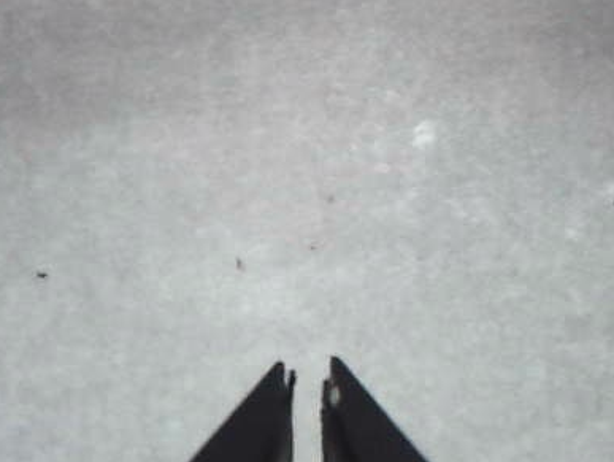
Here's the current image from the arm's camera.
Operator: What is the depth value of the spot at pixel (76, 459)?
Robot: About 11.0 inches.
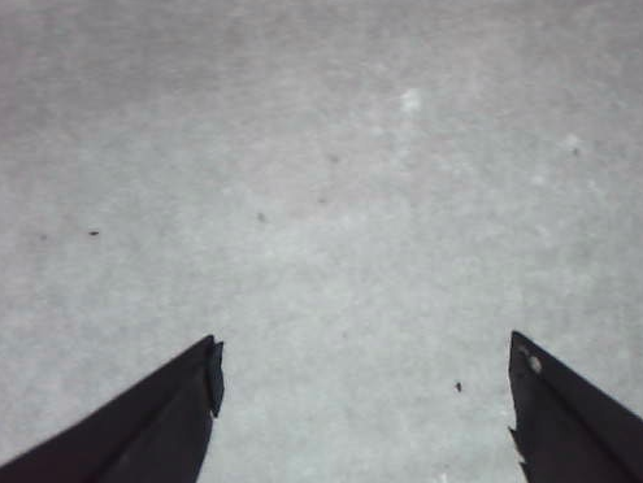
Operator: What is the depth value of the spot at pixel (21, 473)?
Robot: About 3.2 inches.
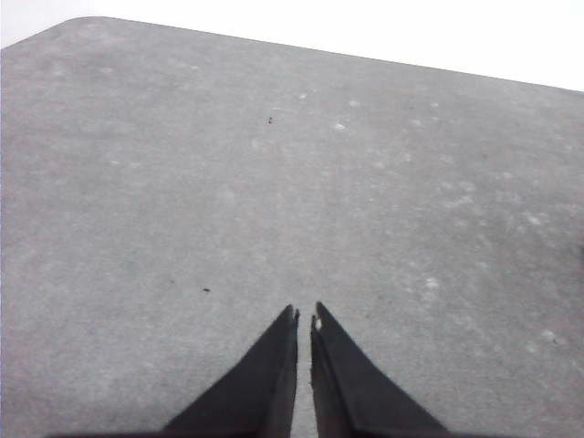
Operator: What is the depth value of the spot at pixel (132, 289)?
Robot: About 9.9 inches.
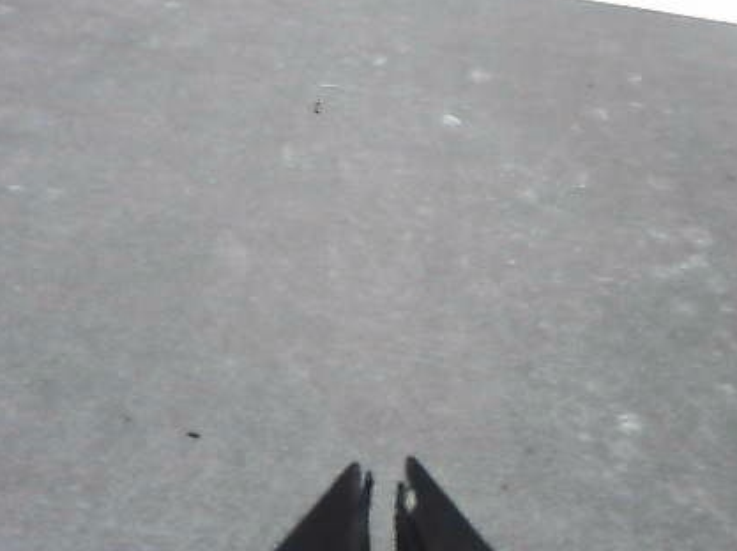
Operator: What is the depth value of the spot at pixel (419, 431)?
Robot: About 10.7 inches.
